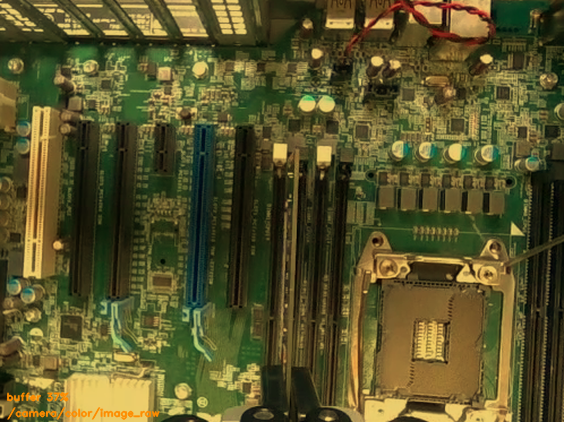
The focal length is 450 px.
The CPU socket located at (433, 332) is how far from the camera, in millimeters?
223 mm
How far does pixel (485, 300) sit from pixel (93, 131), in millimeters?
211 mm
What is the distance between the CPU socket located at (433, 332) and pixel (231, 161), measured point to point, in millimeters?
131 mm
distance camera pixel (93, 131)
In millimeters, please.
220 mm
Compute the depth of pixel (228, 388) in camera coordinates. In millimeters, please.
225 mm
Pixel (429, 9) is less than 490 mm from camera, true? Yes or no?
Yes
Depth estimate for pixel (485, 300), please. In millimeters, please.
222 mm
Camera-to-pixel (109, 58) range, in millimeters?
228 mm
